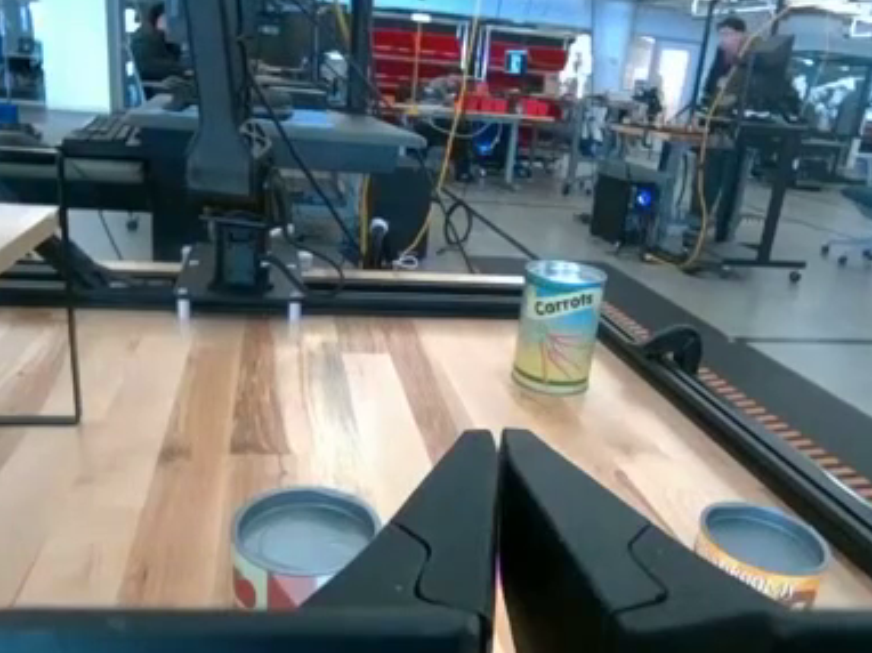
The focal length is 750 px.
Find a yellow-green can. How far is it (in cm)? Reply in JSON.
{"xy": [562, 284], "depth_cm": 59.8}
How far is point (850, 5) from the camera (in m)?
4.669
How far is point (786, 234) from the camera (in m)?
5.330
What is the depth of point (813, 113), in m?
4.835
